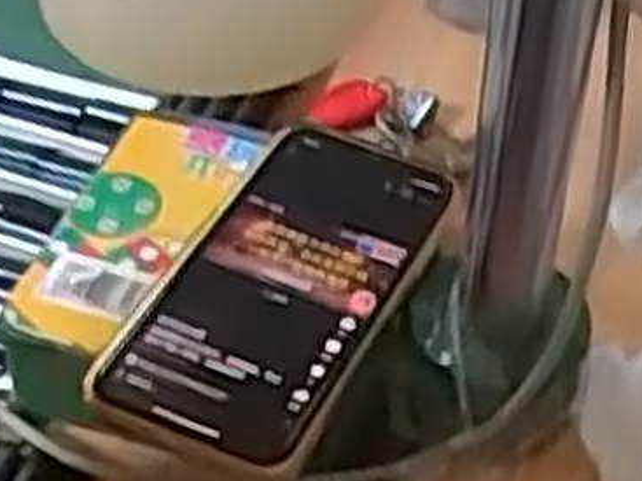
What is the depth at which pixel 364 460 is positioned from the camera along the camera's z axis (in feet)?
1.58

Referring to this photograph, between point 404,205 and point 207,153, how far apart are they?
8.5 cm

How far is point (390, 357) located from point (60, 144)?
48.0cm

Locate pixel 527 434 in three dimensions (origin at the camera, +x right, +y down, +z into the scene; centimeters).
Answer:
(7.4, 7.0, 49.5)

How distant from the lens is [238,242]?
50.4 centimetres

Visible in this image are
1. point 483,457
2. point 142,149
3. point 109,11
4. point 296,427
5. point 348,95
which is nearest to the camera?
point 109,11

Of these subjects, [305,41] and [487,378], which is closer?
[305,41]

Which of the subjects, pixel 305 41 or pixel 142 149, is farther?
pixel 142 149

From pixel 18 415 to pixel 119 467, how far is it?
4.2 centimetres

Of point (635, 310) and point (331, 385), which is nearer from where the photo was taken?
point (331, 385)

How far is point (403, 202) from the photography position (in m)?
0.52

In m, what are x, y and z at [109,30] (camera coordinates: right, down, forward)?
(-0.057, -0.057, 0.394)

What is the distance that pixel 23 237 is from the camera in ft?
2.83

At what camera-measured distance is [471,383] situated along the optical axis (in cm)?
47.7

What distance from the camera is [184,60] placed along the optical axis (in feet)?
1.30

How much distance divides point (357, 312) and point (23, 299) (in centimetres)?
11.5

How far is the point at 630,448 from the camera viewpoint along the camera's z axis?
1.573 ft

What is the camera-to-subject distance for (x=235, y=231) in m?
0.51

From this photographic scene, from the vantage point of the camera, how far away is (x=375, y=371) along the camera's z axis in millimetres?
490

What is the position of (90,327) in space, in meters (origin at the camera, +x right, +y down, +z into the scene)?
(-0.078, 0.030, 0.490)

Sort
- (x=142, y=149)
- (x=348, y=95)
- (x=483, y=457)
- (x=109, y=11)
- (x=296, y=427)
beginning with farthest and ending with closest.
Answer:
(x=348, y=95) → (x=142, y=149) → (x=483, y=457) → (x=296, y=427) → (x=109, y=11)

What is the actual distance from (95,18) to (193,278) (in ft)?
0.41

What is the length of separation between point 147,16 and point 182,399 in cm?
13.0
